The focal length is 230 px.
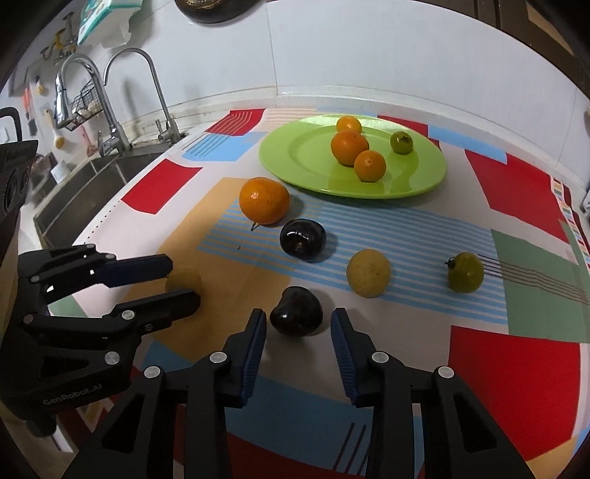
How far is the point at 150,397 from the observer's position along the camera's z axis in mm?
50

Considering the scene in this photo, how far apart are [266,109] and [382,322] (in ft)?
1.316

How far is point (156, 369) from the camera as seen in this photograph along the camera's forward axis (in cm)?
6.4

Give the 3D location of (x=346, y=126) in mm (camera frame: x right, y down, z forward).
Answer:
(61, -162, 255)

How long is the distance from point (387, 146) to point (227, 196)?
8.08 inches

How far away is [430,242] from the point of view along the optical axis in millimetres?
159

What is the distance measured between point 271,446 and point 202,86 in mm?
588

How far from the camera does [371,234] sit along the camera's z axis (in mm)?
169

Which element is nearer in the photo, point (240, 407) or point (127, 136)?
point (240, 407)

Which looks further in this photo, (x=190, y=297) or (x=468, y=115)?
(x=468, y=115)

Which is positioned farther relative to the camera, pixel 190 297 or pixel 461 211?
pixel 461 211

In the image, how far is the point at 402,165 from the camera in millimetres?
221

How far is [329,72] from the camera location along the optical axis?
29.2 centimetres

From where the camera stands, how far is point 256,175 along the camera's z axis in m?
0.236

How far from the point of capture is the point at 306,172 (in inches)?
8.28

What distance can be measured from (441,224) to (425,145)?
0.434 feet

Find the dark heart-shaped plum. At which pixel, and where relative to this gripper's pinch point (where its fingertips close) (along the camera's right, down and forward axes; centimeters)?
(296, 311), offset (-0.2, -0.7, -1.7)

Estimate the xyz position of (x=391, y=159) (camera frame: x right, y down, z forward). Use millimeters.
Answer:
(108, -110, 232)
